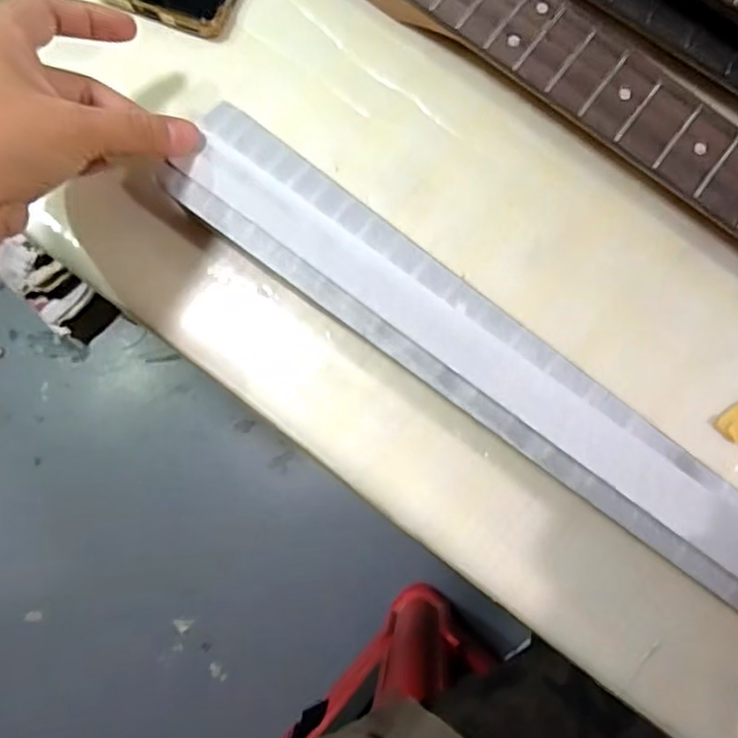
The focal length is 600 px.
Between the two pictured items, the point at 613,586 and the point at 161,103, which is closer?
the point at 613,586

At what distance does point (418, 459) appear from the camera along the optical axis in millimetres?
306

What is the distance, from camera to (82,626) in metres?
1.10

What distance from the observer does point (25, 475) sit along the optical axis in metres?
1.13

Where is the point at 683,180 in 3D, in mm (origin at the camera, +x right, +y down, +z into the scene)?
(164, -96, 293)

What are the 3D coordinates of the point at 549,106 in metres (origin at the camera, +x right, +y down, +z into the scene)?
(0.097, -0.136, 0.314)

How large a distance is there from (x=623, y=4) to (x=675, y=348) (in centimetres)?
18.4

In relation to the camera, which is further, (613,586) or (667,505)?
(613,586)

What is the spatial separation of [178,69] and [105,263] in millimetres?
113

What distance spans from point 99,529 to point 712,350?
1.09 meters

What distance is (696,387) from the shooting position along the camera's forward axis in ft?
0.95

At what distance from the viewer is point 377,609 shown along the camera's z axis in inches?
44.62

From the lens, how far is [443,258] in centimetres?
32.5

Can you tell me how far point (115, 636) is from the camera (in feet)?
3.62

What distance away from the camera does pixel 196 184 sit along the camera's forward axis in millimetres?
318

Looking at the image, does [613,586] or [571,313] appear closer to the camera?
[613,586]

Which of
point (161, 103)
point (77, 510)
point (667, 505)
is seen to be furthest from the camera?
point (77, 510)

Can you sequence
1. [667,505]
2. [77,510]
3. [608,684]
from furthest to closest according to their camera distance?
[77,510] > [608,684] > [667,505]

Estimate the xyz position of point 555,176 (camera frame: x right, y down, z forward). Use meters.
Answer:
(0.101, -0.101, 0.314)

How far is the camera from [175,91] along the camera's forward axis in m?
0.36

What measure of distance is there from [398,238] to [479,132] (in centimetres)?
8.2

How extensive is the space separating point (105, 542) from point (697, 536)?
109.3 centimetres

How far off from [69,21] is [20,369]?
94.7 centimetres
